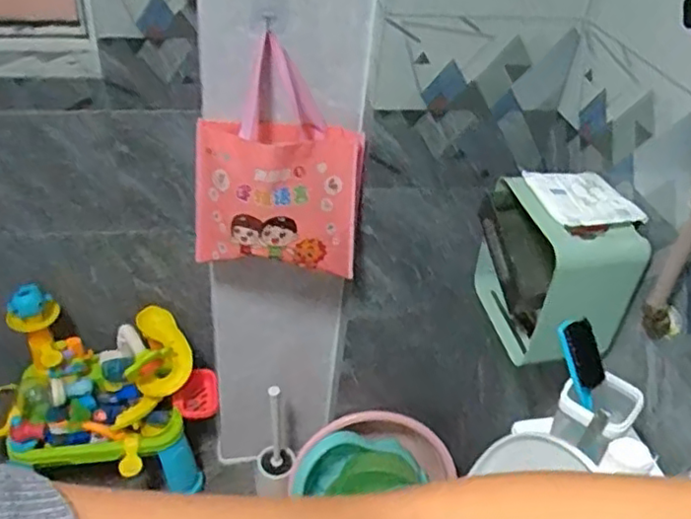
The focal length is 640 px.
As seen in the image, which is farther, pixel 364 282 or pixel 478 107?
pixel 364 282

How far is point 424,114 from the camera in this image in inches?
39.80

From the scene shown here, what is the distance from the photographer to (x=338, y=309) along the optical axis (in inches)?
51.49

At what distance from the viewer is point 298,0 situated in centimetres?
90.4

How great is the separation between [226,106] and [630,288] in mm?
659

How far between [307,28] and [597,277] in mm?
537

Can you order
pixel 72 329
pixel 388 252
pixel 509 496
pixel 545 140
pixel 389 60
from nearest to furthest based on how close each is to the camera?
1. pixel 509 496
2. pixel 389 60
3. pixel 545 140
4. pixel 388 252
5. pixel 72 329

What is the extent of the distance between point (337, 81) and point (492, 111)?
0.818 feet

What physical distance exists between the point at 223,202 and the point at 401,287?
410 millimetres

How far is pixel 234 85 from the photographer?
997mm

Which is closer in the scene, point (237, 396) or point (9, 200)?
point (9, 200)

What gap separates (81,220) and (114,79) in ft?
1.02

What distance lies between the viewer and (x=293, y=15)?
36.35 inches

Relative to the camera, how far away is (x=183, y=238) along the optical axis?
1350mm

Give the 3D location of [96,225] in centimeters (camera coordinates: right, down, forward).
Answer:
(-50.9, -6.9, 129.9)

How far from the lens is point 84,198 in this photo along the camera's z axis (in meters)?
1.26

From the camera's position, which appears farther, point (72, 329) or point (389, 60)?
point (72, 329)

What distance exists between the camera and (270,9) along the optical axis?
0.90m

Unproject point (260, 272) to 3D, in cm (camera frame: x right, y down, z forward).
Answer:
(-16.7, 2.6, 126.0)

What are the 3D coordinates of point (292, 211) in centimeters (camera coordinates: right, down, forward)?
(-8.5, -7.6, 102.0)

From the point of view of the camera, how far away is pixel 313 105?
104.6 cm

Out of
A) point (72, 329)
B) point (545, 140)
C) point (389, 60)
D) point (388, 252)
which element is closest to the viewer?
point (389, 60)

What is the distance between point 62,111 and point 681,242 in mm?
993
